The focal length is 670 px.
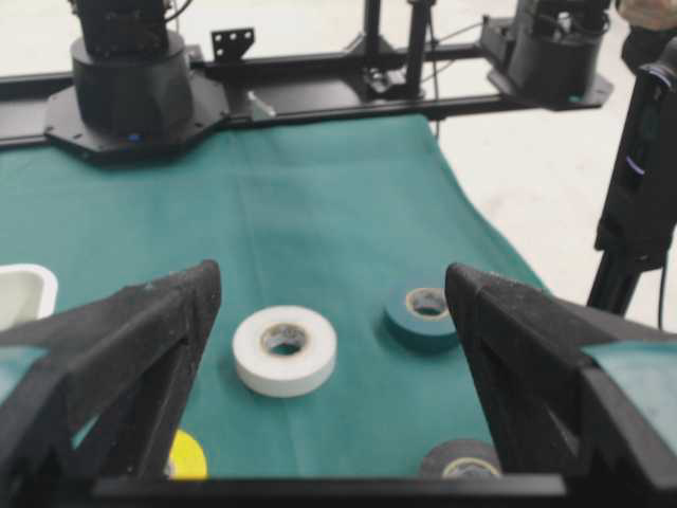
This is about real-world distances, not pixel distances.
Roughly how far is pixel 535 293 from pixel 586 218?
1.761 meters

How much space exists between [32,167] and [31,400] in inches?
27.41

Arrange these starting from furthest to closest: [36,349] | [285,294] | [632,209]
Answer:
[285,294]
[632,209]
[36,349]

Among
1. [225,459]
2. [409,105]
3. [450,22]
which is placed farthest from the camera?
[450,22]

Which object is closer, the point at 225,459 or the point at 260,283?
the point at 225,459

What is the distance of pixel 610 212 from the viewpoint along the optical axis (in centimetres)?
42.3

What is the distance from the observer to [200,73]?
0.878 m

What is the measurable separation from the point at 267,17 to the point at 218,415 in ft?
8.873

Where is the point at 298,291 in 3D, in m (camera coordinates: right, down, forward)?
(-0.026, 0.037, 0.575)

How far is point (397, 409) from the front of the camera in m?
0.479

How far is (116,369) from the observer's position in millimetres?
105

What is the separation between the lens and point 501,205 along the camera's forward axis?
1812mm

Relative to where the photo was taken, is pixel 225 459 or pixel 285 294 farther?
pixel 285 294

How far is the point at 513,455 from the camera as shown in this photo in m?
0.125

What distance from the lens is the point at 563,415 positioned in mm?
100

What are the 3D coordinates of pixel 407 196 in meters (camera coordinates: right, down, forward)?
(0.081, -0.054, 0.698)

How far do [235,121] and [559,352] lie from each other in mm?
723

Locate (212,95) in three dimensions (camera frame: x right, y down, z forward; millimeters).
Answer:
(-142, -185, 816)

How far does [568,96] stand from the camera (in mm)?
822

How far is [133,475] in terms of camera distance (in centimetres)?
12.2

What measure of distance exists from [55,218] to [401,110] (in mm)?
424

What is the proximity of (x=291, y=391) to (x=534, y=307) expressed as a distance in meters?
0.375

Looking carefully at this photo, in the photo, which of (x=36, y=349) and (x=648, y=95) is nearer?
(x=36, y=349)
